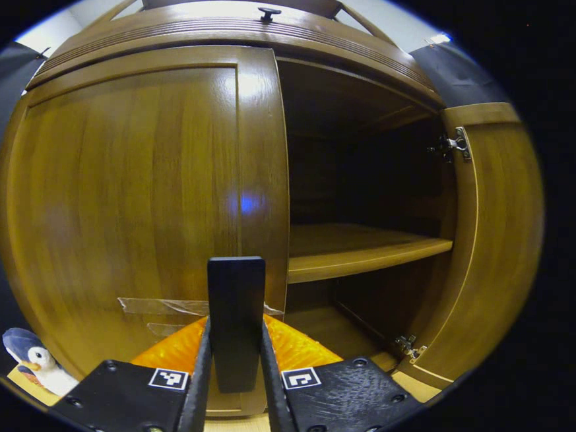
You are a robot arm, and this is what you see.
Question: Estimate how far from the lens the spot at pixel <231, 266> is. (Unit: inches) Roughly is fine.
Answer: 4 in

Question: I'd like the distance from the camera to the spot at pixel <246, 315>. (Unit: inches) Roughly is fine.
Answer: 4 in

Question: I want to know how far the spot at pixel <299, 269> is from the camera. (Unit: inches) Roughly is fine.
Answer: 6 in

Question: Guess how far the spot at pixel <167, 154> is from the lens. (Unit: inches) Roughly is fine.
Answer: 4 in

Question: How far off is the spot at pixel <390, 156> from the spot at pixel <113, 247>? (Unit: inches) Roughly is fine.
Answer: 16 in

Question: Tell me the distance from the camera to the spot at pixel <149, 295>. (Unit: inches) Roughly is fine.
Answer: 4 in

